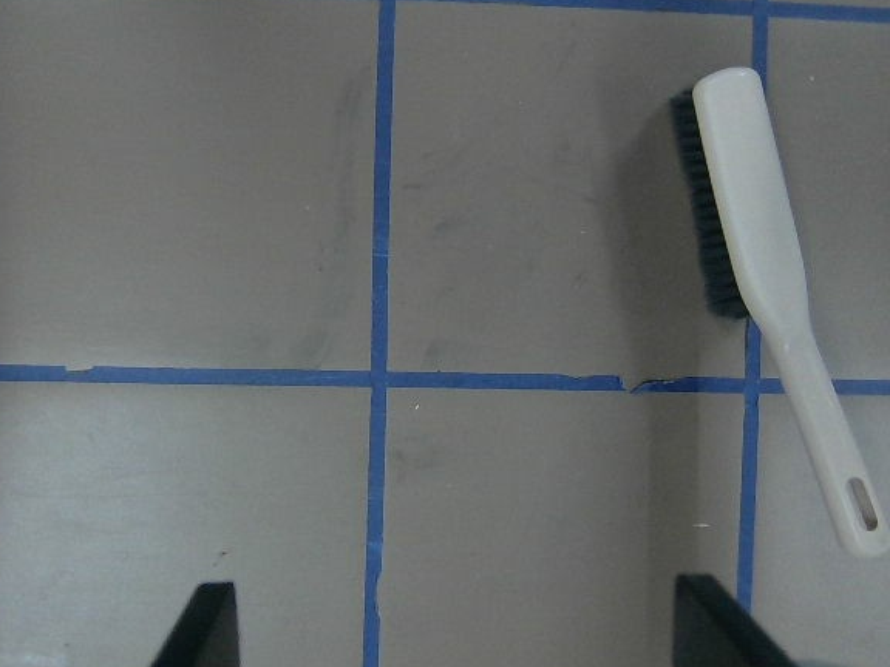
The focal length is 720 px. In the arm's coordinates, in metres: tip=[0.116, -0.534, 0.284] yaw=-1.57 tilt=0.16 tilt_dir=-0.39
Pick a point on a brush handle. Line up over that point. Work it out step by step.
Brush handle: at (853, 508)
Where the gripper would land: (395, 452)
Offset right in the picture ≈ 0.232 m
Offset up in the picture ≈ -0.026 m
Picture right, in the arm's axes = (cos(yaw), sin(yaw)) = (cos(-1.57), sin(-1.57)) = (0.001, -1.000)
Picture up, in the arm's axes = (-sin(yaw), cos(yaw)) = (1.000, 0.001)
Move = offset right * picture right + offset up * picture up = 0.232 * (0.001, -1.000) + (-0.026) * (1.000, 0.001) = (-0.026, -0.232) m
New position = tip + move = (0.116, -0.534) + (-0.026, -0.232) = (0.090, -0.766) m
Length of the move = sqrt((-0.026)^2 + (-0.232)^2) = 0.233 m
Lined up already (within 0.02 m)? 0.233 >= 0.02, so no
